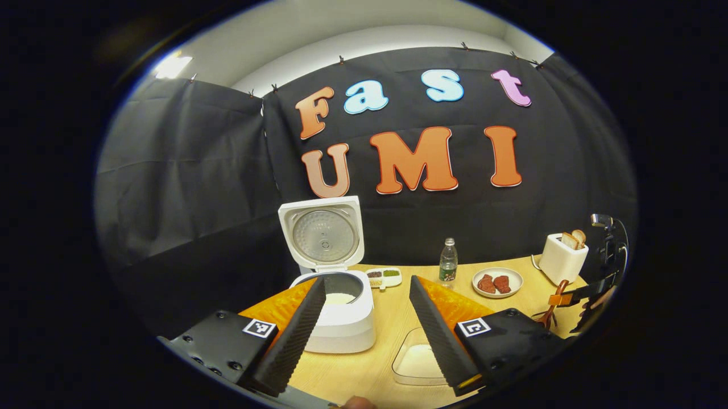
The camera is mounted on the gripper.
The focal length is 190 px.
Please report the distance between the lens and the rice cooker at <335, 309>.
Answer: 31.5 cm
What's the distance between the point at <413, 322> and the point at <297, 304>?
Answer: 50.1 cm
Is the point at <367, 221> less than 70 cm away from where the picture was taken?
Answer: Nope
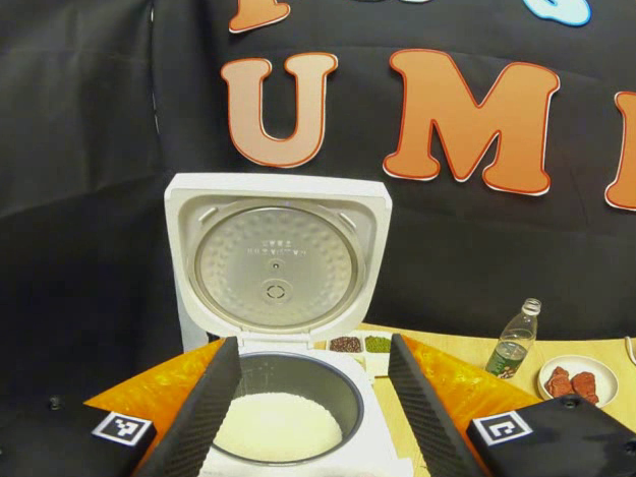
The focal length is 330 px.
Please report the distance between the lens and the point at <411, 73>.
Answer: 59.1 cm
What's the distance between the point at <367, 111> and the point at <170, 356>?
Answer: 118.9 cm
Is the point at <367, 111> less than 30 cm away from where the picture was taken?
Answer: Nope
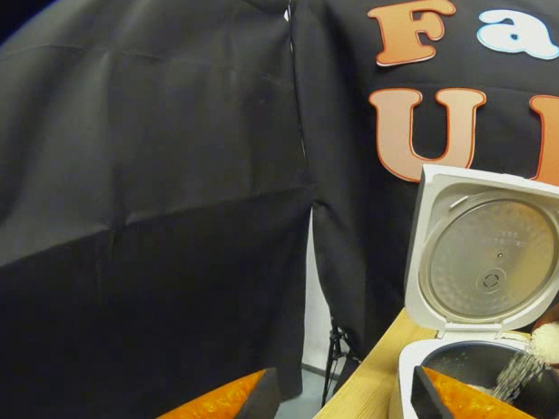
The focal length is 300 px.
Please report the distance between the lens and the open rice cooker at <485, 364>.
Answer: 29.3 cm
What's the distance between the point at <299, 356> and the open rice cooker at <485, 364>?
Answer: 98.4 cm
Is the point at <383, 250> less than 220 cm away from where the picture was taken?
Answer: Yep
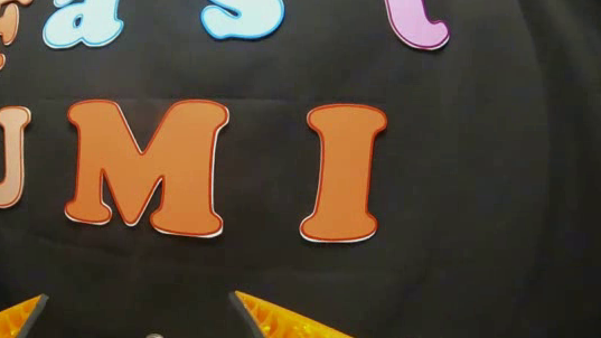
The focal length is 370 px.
Please report the distance between the lens and the point at <144, 181>.
Answer: 65.1 cm
What's the distance between the point at <141, 184> and the point at <318, 292>?
Answer: 43.7 cm
Is the point at <141, 184> less than 26 cm away from where the picture was taken?
Answer: Nope
